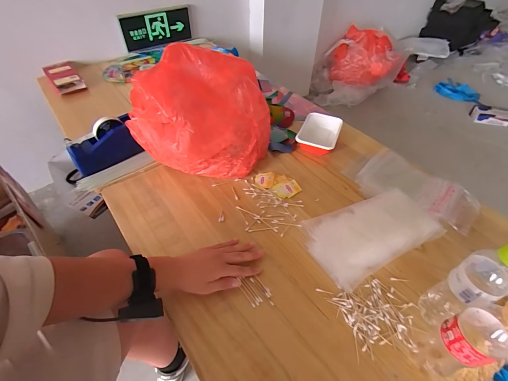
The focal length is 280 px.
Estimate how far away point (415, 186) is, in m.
0.72
